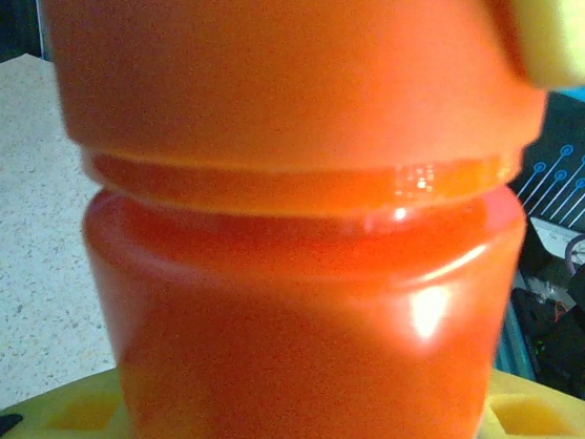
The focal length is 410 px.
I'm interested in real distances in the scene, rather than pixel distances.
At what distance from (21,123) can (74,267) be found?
246mm

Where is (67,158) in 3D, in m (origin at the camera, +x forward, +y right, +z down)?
(0.472, -0.258, -0.070)

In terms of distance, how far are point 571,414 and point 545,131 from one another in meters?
0.657

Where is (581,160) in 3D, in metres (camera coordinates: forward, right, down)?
(0.616, 0.445, -0.091)

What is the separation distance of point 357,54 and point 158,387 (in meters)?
0.043

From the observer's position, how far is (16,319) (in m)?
0.312

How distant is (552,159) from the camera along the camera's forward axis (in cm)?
62.4

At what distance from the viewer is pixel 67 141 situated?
49.5 centimetres

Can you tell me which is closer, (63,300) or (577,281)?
(63,300)

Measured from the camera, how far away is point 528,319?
1.560ft

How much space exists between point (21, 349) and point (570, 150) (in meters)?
0.724

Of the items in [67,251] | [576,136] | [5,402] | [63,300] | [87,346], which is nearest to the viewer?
[5,402]

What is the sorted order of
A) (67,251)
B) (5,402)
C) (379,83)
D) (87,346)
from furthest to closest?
(67,251) → (87,346) → (5,402) → (379,83)

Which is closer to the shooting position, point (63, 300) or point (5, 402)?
point (5, 402)

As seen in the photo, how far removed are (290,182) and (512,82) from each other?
25 mm

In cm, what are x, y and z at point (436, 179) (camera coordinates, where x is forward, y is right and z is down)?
(4.3, 1.5, -0.4)

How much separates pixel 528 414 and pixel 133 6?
7.9cm

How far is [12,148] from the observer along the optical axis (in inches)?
18.01

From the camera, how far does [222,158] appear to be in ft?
0.132

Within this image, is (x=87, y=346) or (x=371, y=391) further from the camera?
(x=87, y=346)

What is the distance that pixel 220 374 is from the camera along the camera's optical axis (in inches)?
1.77

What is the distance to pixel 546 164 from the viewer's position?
24.79 inches

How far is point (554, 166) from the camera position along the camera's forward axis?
2.065 feet
